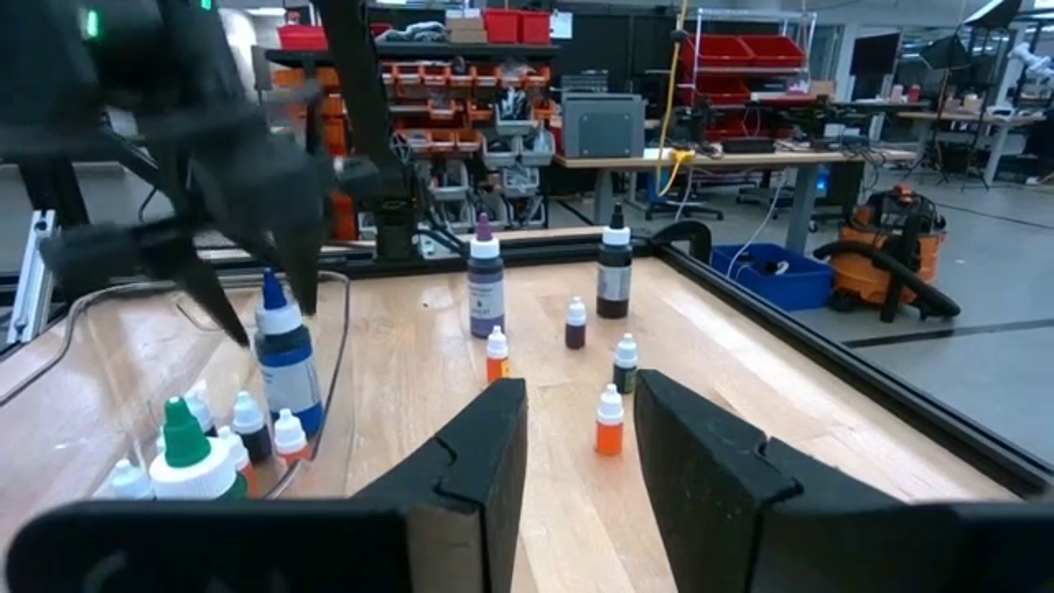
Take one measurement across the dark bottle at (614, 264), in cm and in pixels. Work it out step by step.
Physical size ≈ 12.3 cm
Edge pixels: (612, 318), (617, 203)
Size in the image = √((617 - 612)² + (318 - 203)²) = 115 px
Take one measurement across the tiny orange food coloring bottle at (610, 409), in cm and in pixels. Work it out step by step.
Physical size ≈ 4.7 cm
Edge pixels: (610, 384), (610, 455)
Size in the image = 455 - 384 = 71 px
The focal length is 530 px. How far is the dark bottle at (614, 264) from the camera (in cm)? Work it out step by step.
Depth = focal length · physical size / size in the image = 530 · 12.3 / 115 = 56.7 cm
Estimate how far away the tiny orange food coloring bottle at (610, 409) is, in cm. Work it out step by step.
Depth = focal length · physical size / size in the image = 530 · 4.7 / 71 = 35.1 cm
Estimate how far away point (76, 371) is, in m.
0.467
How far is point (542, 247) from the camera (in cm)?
75.8
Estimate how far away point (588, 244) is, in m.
0.782
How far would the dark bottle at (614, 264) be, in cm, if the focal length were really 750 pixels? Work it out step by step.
Depth = focal length · physical size / size in the image = 750 · 12.3 / 115 = 80.2 cm
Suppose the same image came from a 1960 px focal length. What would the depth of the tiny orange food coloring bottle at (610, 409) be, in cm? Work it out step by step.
Depth = focal length · physical size / size in the image = 1960 · 4.7 / 71 = 129.7 cm
